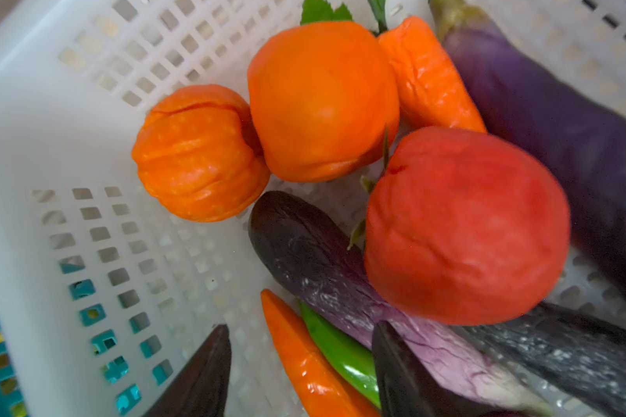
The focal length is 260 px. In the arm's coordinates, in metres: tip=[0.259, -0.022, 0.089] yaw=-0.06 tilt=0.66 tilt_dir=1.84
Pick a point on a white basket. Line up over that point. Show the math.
White basket: pixel (17, 168)
Going straight down, the gripper lands at: (316, 307)
Error right in the picture ≈ -0.112 m
Error up in the picture ≈ 0.059 m
Picture right, in the arm's axes = (cos(yaw), sin(yaw)) = (cos(-0.06), sin(-0.06)) = (0.998, -0.060)
Picture up, in the arm's axes = (-sin(yaw), cos(yaw)) = (0.060, 0.998)
Move = error right × picture right + error up × picture up = -0.112 × (0.998, -0.060) + 0.059 × (0.060, 0.998) = (-0.108, 0.066) m
New position = tip + move = (0.259, -0.022) + (-0.108, 0.066) = (0.151, 0.044) m
Distance to move = √((-0.108)² + 0.066²) = 0.127 m
Already lined up (within 0.02 m)? 0.127 ≥ 0.02, so no
